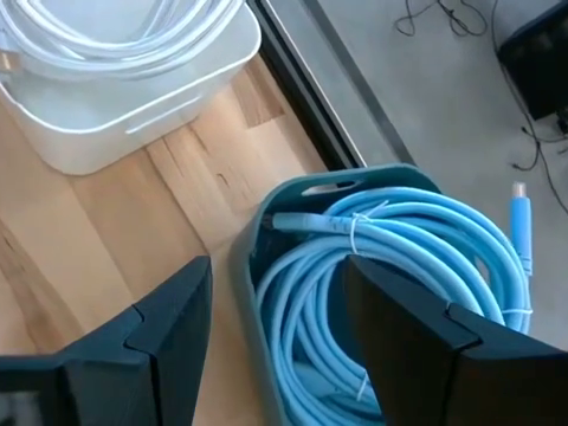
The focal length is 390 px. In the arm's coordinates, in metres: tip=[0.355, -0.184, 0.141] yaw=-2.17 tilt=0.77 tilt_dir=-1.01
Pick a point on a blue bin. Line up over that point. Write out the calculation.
Blue bin: at (247, 260)
Where the gripper would land: (179, 312)
Gap right in the image ≈ 0.026 m
Gap up in the image ≈ 0.025 m
Image right, in the arm's axes = (cos(yaw), sin(yaw)) = (cos(-2.17), sin(-2.17)) = (-0.564, -0.826)
Image up, in the arm's axes = (-sin(yaw), cos(yaw)) = (0.826, -0.564)
Move = gap right · image right + gap up · image up = 0.026 · (-0.564, -0.826) + 0.025 · (0.826, -0.564) = (0.006, -0.036) m
Target = tip + move = (0.355, -0.184) + (0.006, -0.036) = (0.361, -0.220) m
Length of the move = √(0.006² + (-0.036)²) = 0.036 m
Lined up to begin with (within 0.02 m)? 0.036 ≥ 0.02, so no
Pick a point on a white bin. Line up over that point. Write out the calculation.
White bin: at (105, 104)
Where the gripper would land: (179, 312)
Gap right in the image ≈ -0.061 m
Gap up in the image ≈ 0.130 m
Image right, in the arm's axes = (cos(yaw), sin(yaw)) = (cos(-2.17), sin(-2.17)) = (-0.564, -0.826)
Image up, in the arm's axes = (-sin(yaw), cos(yaw)) = (0.826, -0.564)
Move = gap right · image right + gap up · image up = -0.061 · (-0.564, -0.826) + 0.130 · (0.826, -0.564) = (0.142, -0.023) m
Target = tip + move = (0.355, -0.184) + (0.142, -0.023) = (0.497, -0.207) m
Length of the move = √(0.142² + (-0.023)²) = 0.144 m
Lined up to begin with (within 0.02 m)? 0.144 ≥ 0.02, so no
